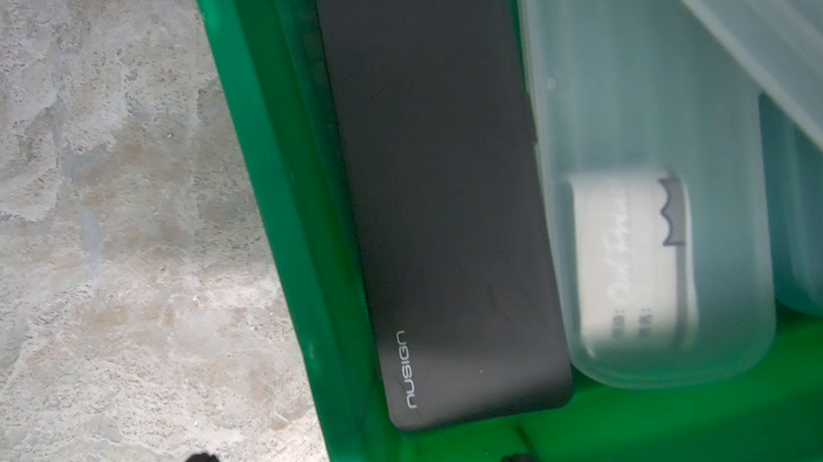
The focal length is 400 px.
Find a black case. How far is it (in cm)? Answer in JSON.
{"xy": [432, 107], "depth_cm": 14.8}
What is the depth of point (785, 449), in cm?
11.3
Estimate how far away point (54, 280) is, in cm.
19.1
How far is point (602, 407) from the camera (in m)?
0.147
